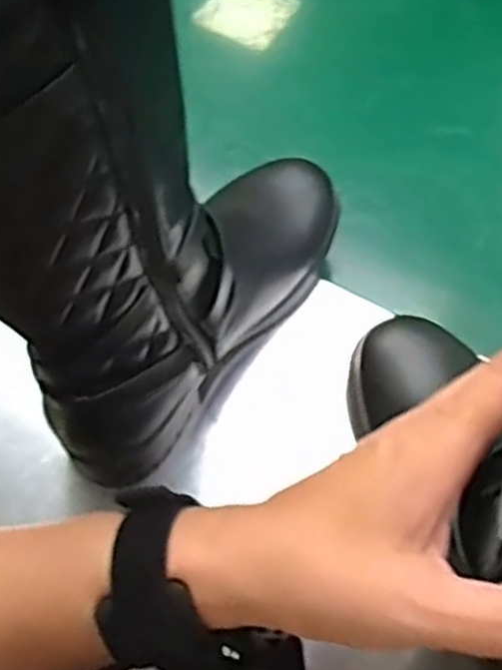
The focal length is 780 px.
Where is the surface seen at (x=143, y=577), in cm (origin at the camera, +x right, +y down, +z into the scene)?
(-3.8, 8.4, 28.6)

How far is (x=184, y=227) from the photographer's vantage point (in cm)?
35.7

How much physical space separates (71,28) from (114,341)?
17.2 cm

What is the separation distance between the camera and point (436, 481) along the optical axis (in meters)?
0.267

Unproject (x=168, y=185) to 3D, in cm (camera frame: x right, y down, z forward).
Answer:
(-3.5, -6.4, 32.4)

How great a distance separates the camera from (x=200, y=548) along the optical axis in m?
0.283

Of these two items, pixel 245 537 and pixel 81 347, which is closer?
pixel 245 537

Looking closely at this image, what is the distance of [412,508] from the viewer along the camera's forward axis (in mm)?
265

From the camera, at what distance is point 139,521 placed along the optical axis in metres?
0.299

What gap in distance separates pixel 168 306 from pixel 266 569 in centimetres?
14.6

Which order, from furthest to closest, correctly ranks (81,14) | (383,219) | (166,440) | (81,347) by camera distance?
(383,219), (166,440), (81,347), (81,14)

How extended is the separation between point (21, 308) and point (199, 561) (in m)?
0.116

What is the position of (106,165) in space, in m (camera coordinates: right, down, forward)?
(-0.052, -0.061, 0.271)

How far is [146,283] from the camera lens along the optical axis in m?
0.351

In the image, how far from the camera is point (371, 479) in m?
0.274

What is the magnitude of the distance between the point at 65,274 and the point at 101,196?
0.123ft

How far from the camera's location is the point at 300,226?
47.4 cm

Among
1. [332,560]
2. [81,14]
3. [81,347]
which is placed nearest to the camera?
[81,14]

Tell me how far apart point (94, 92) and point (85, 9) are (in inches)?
1.30

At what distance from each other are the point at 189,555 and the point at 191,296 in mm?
147

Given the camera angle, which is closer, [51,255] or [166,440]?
[51,255]

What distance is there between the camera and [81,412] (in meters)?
0.391

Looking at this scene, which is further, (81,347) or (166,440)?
(166,440)
